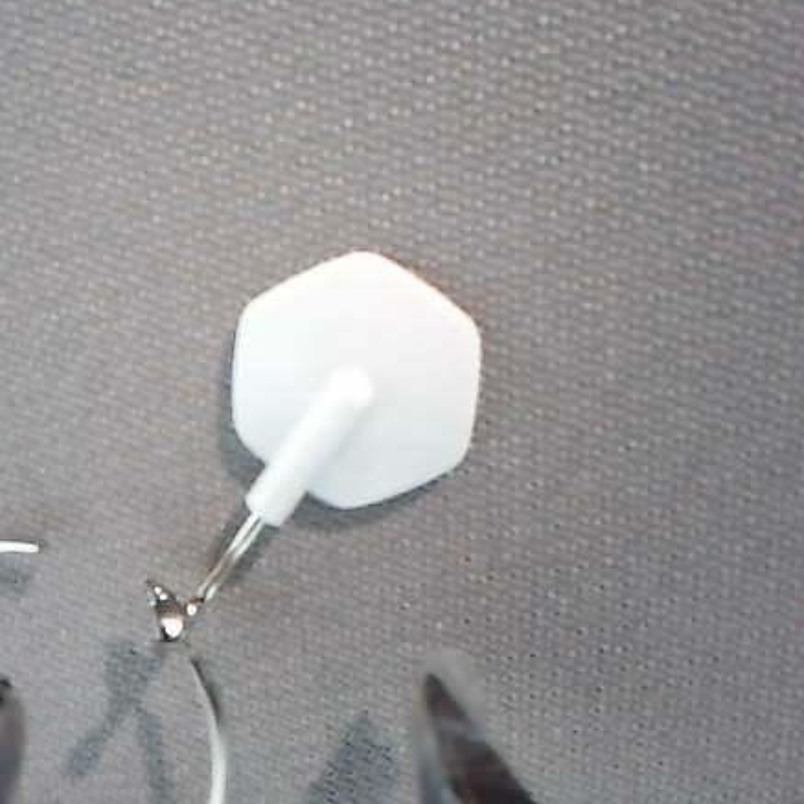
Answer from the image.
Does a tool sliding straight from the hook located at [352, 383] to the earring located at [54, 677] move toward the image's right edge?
no

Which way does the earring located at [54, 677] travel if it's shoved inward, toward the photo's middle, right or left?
right

